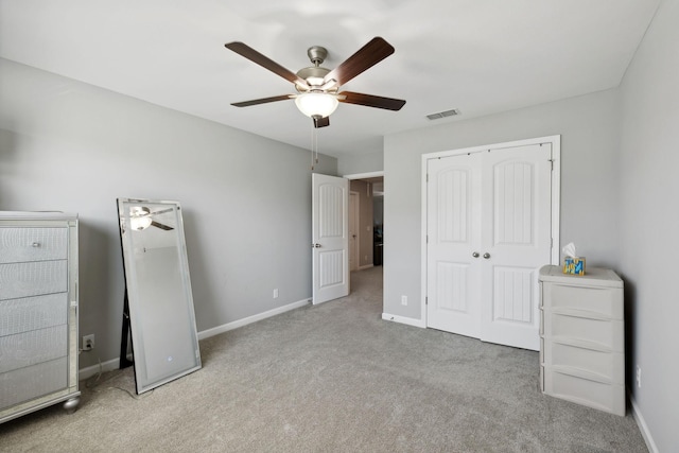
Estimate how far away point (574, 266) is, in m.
2.31
